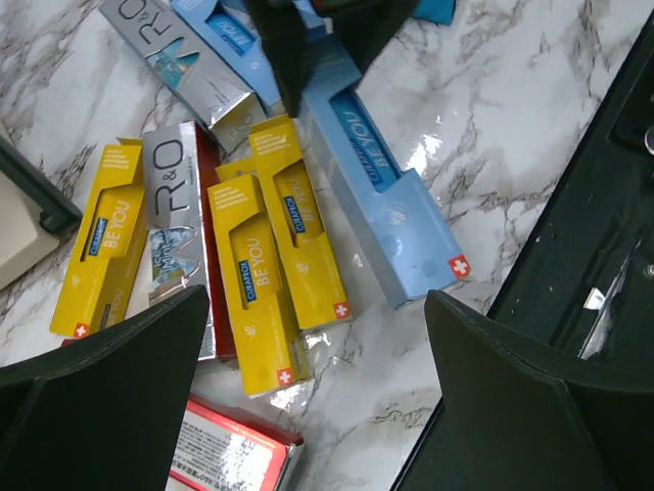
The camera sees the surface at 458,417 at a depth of 11 cm.
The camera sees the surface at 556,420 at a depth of 6 cm.
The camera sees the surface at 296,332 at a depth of 29 cm.
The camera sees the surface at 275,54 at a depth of 18 cm.
